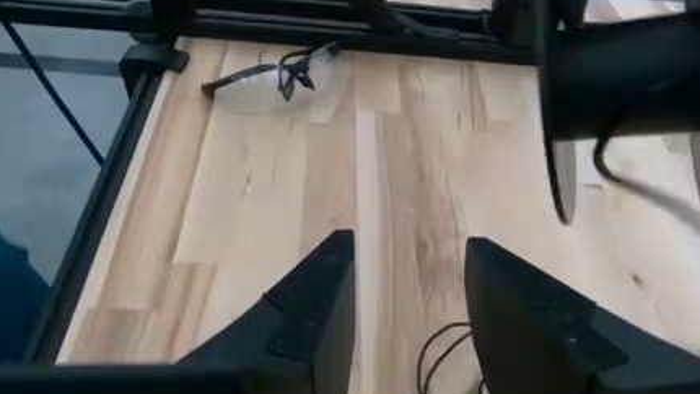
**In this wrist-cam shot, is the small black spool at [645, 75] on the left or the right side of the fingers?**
right

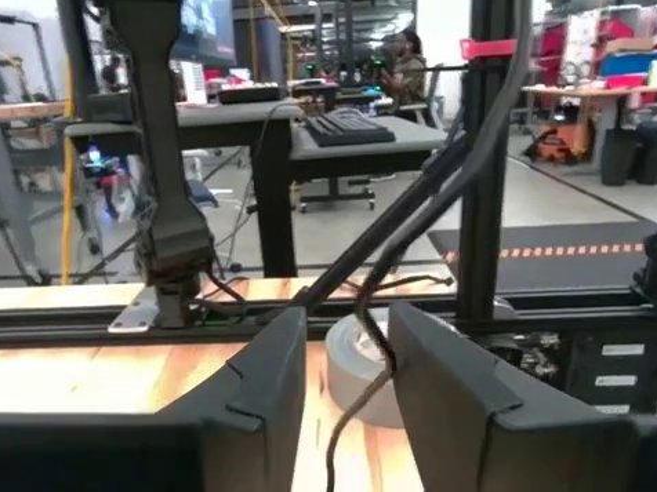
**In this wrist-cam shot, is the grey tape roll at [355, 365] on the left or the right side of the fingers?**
right

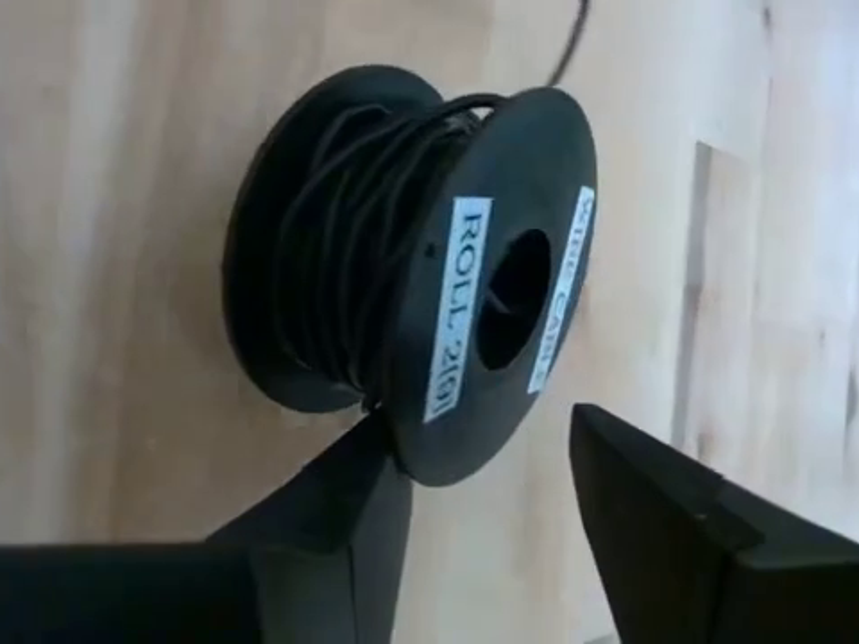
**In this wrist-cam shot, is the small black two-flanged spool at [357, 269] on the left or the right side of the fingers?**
left

